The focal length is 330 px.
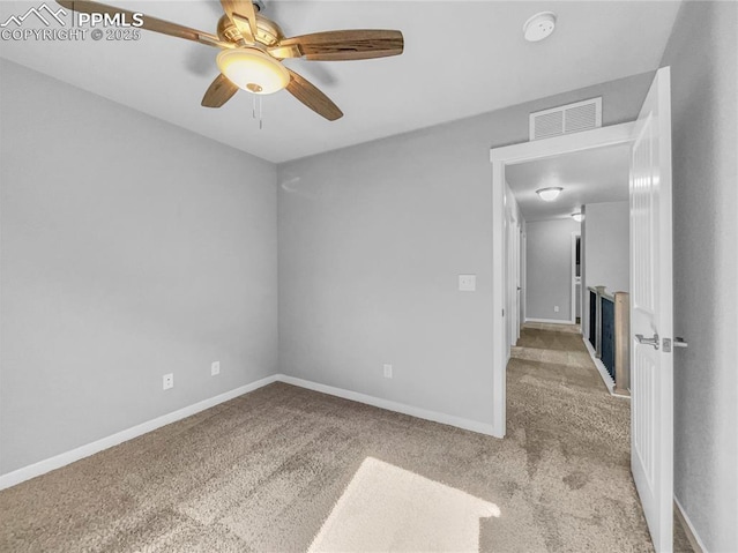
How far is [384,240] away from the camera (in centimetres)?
292

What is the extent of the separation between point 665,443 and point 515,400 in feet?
6.09

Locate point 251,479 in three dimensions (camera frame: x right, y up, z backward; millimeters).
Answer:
(-677, -1169, -1909)

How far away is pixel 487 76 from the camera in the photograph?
2010mm

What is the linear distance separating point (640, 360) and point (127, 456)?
3065mm

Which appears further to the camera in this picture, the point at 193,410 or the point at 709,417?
the point at 193,410

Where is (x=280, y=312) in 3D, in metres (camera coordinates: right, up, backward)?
(-0.97, -0.39, -3.62)

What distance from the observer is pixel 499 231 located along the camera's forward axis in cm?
239

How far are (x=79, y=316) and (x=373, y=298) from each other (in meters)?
2.09

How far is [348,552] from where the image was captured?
1413 millimetres

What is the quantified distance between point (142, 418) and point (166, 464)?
573 mm

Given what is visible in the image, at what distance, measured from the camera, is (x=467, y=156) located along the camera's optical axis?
2.52 metres

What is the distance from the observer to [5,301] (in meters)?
1.83

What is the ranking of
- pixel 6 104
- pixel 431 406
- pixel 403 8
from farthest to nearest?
pixel 431 406 → pixel 6 104 → pixel 403 8

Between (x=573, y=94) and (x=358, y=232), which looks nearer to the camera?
(x=573, y=94)

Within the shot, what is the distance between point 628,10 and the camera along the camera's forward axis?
151 centimetres

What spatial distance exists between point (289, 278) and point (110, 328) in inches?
63.0

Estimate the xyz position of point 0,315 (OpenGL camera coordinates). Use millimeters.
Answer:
(-2021, -215, -1819)

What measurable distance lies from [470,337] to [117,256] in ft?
8.52

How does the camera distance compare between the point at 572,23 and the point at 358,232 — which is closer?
the point at 572,23

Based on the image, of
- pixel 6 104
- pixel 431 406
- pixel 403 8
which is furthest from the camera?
pixel 431 406

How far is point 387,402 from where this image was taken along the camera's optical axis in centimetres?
290

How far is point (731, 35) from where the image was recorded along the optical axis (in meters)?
1.09
